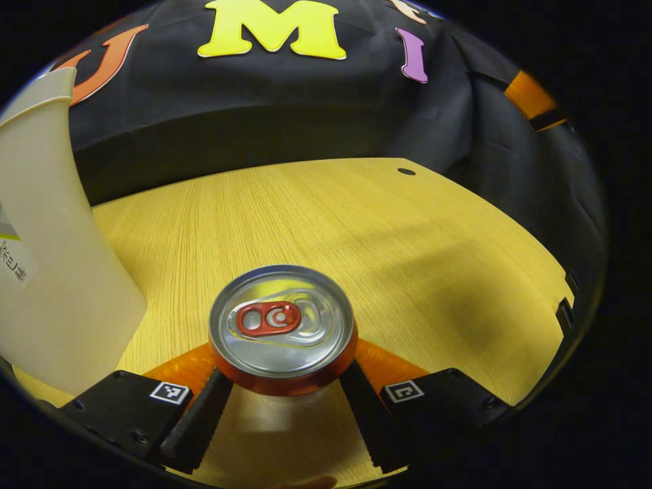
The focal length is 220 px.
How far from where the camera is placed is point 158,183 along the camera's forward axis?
0.35m

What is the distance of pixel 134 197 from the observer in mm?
331

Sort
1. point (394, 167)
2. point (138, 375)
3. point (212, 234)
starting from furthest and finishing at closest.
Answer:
point (394, 167) > point (212, 234) > point (138, 375)

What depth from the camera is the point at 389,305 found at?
0.19m

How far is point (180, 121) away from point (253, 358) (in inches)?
17.75

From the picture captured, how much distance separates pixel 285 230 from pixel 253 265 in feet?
0.25

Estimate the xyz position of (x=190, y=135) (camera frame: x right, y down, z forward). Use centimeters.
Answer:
(-25.1, -24.9, 31.2)

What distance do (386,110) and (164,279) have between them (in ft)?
2.06

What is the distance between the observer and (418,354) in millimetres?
149

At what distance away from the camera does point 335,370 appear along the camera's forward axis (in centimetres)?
8.3

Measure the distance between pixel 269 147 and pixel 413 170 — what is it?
1.267ft

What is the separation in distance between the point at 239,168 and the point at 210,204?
0.17m

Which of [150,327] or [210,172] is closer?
[150,327]

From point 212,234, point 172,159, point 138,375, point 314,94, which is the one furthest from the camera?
point 314,94

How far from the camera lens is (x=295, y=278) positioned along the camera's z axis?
10.2 centimetres

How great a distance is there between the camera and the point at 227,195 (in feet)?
1.10

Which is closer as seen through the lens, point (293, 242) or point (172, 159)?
point (293, 242)

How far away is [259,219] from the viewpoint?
0.933 ft

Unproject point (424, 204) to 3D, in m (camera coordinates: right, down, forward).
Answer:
(0.192, -0.086, 0.381)

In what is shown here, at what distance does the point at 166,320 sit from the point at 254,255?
4.82 inches

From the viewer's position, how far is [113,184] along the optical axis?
10.91 inches

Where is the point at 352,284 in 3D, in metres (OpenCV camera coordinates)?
(0.026, 0.044, 0.208)
